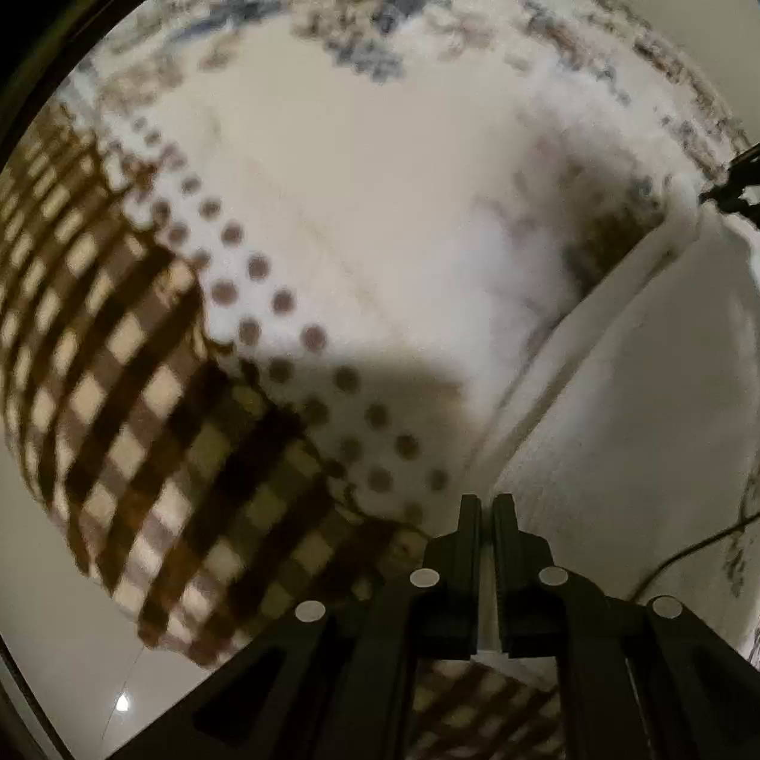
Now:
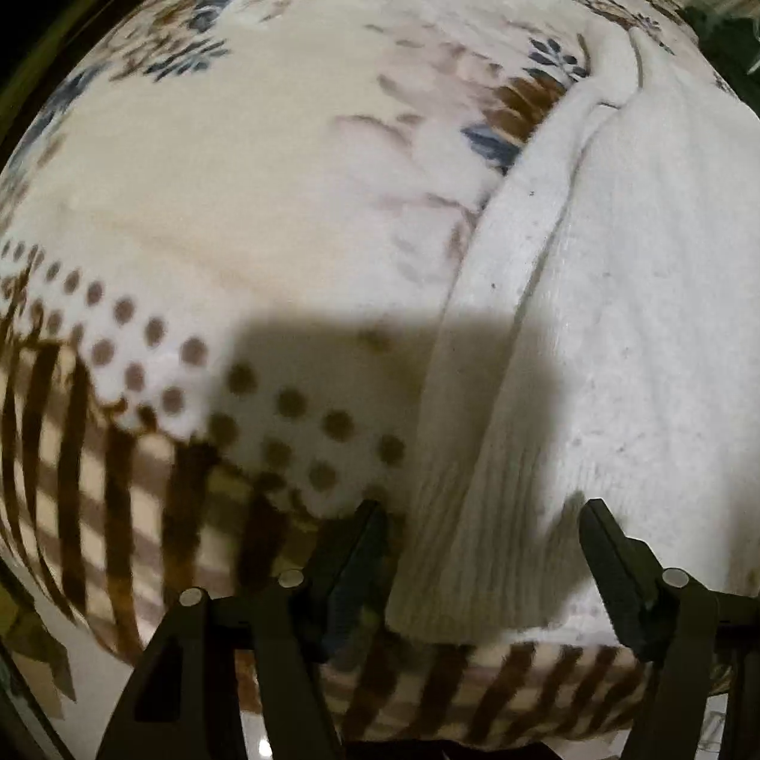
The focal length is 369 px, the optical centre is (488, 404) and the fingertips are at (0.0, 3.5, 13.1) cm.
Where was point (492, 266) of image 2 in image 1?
[549, 368]
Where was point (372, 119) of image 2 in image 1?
[503, 211]
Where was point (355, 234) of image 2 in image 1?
[466, 305]
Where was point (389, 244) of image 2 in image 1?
[487, 324]
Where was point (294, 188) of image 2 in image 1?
[434, 243]
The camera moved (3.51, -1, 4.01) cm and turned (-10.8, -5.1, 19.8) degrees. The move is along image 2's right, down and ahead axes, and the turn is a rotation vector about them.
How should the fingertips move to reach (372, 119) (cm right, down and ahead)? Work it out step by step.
Match in image 1: (503, 211)
Lens distortion: too large to triangulate
Depth by eye ≈ 13.3 cm
Right of the camera ≈ -5.6 cm
Down from the camera ≈ -13.9 cm
Offset = (right, down, depth) − fingertips = (-5.6, -13.9, 13.3) − (0.0, 3.5, 13.1) = (-5.6, -17.4, 0.2) cm
Between the fingers? no
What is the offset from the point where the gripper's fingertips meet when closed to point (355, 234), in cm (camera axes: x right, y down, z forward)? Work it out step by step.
Match in image 1: (466, 305)
Lens distortion: too large to triangulate
Depth by eye ≈ 12.8 cm
Right of the camera ≈ -5.2 cm
Down from the camera ≈ -6.7 cm
Offset = (right, down, depth) − fingertips = (-5.2, -6.7, 12.8) − (0.0, 3.5, 13.1) = (-5.2, -10.2, -0.3) cm
Between the fingers? no
